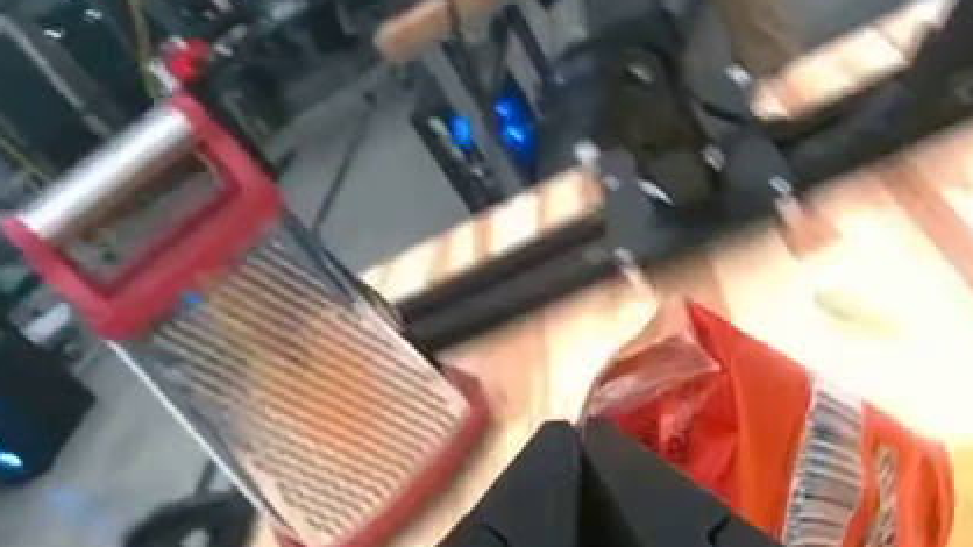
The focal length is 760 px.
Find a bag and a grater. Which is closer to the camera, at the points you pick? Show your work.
Bag: pixel (804, 459), depth ~ 11.9 cm
Grater: pixel (266, 347), depth ~ 39.7 cm
Compare the depths: 11.9 < 39.7
Closer: bag
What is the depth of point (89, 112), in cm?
454.1
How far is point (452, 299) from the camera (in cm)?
60.0
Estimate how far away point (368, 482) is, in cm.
43.3
